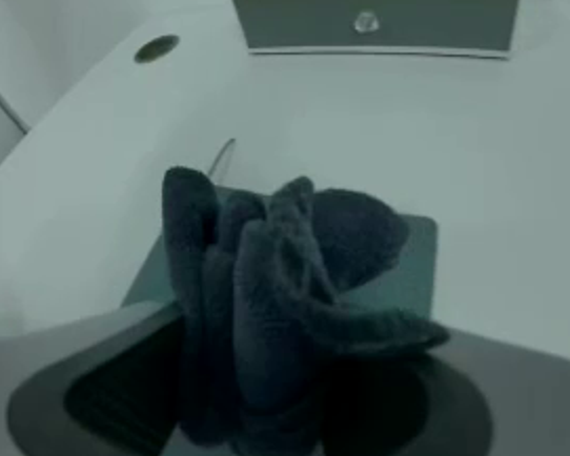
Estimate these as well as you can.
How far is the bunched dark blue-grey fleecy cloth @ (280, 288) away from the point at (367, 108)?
They're about 0.176 m apart.
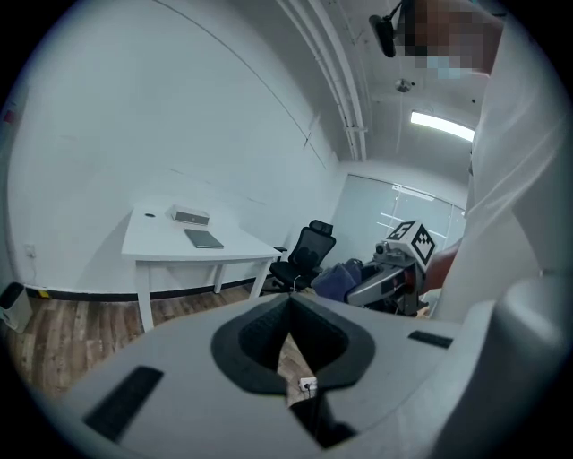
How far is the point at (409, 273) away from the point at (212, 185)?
They're about 1.167 m apart.
